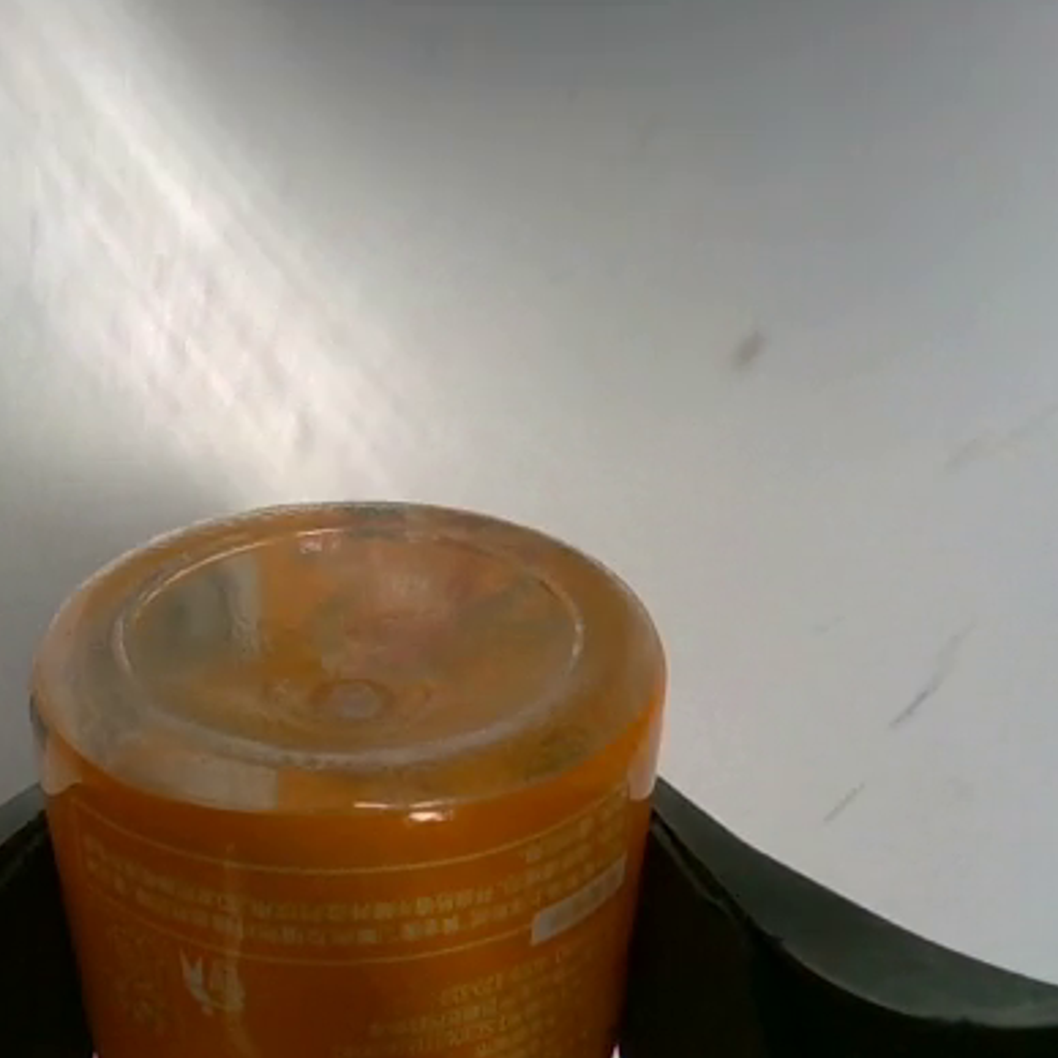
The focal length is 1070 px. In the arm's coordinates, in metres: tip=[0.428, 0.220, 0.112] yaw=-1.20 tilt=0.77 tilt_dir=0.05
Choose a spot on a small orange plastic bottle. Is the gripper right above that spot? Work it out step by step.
Small orange plastic bottle: pixel (355, 882)
Spot straight below the gripper: (364, 770)
Offset right in the picture ~ -0.016 m
Offset up in the picture ~ 0.008 m (as if seen from straight overhead; perspective puts the point's pixel below the landing spot)
Picture right, in the arm's axes = (cos(yaw), sin(yaw)) = (cos(-1.20), sin(-1.20)) = (0.362, -0.932)
Picture up, in the arm's axes = (-sin(yaw), cos(yaw)) = (0.932, 0.362)
Move = offset right * picture right + offset up * picture up = -0.016 * (0.362, -0.932) + 0.008 * (0.932, 0.362) = (0.002, 0.018) m
Goal = tip + move = (0.428, 0.220) + (0.002, 0.018) = (0.430, 0.238) m
Length of the move = sqrt(0.002**2 + 0.018**2) = 0.018 m
Lined up (within 0.02 m)? 0.018 < 0.02, so yes
